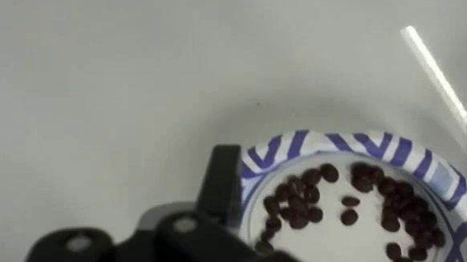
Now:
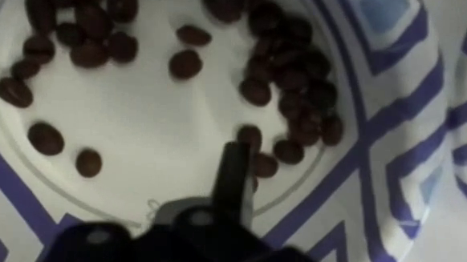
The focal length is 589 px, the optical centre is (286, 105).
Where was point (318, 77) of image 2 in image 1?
[422, 211]
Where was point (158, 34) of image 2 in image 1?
[332, 204]
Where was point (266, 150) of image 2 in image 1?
[405, 255]
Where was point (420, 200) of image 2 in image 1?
out of view
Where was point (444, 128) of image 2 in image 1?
out of view
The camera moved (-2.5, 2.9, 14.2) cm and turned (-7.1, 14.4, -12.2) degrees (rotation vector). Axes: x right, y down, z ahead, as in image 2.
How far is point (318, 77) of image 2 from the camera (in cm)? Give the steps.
In image 1: (422, 211)
Lens distortion: small
Corrected for the turn = (422, 211) rotated by (7.1, -14.4, 12.2) degrees = (255, 145)
Shift in y = 145 - 77 = 68 px
Pixels from centre = 145 - 105 = 40 px
Depth = (focal length × move down - pixels from centre × move ahead) / shift = (589 × 2.9 - 40 × 14.2) / 68 = (1708.1 - 568) / 68 = 1140.1 / 68 = 16.8 cm
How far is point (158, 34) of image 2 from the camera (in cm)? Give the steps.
In image 1: (332, 204)
Lens distortion: small
Corrected for the turn = (332, 204) rotated by (7.1, -14.4, 12.2) degrees = (170, 123)
Shift in y = 123 - 34 = 89 px
Pixels from centre = 123 - 105 = 18 px
Depth = (focal length × move down - pixels from centre × move ahead) / shift = (589 × 2.9 - 18 × 14.2) / 89 = (1708.1 - 255.6) / 89 = 1452.5 / 89 = 16.3 cm
